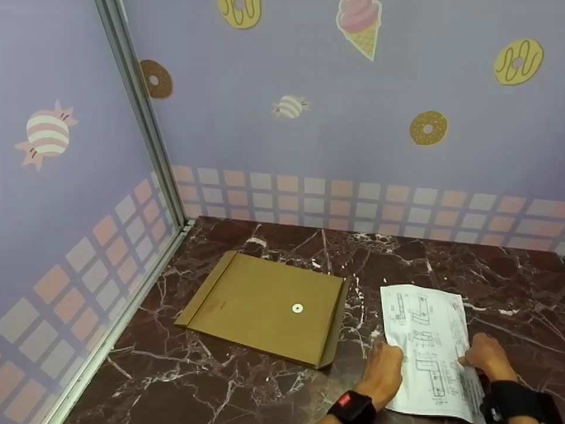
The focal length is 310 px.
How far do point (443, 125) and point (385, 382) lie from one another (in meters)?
0.575

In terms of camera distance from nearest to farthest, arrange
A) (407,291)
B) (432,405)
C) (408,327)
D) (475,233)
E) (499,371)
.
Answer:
(499,371) → (432,405) → (408,327) → (407,291) → (475,233)

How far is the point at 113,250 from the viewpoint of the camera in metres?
0.792

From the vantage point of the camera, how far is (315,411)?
56.8 cm

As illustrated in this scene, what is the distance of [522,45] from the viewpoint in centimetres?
56.8

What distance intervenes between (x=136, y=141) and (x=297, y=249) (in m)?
0.497

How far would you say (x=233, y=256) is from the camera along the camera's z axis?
885 millimetres

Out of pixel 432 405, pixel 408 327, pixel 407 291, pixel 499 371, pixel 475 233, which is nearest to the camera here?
pixel 499 371

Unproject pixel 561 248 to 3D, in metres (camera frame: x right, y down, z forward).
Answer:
(0.821, 0.108, 0.814)

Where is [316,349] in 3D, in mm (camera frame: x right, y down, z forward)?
(71, 289, 639)

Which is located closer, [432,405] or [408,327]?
[432,405]

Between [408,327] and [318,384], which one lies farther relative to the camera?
[408,327]

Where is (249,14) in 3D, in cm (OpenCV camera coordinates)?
(-6.6, -40.5, 65.5)

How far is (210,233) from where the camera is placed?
97.2 cm

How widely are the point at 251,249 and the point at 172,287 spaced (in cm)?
22.2

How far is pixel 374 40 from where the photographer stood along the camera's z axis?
633 millimetres

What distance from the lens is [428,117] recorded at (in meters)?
0.697

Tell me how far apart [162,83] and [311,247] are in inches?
22.24

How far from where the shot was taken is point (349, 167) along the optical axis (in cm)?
82.5

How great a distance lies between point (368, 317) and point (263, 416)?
11.98 inches

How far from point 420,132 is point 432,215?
26.5cm

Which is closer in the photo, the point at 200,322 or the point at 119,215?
the point at 200,322

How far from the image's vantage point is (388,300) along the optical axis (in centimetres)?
73.3
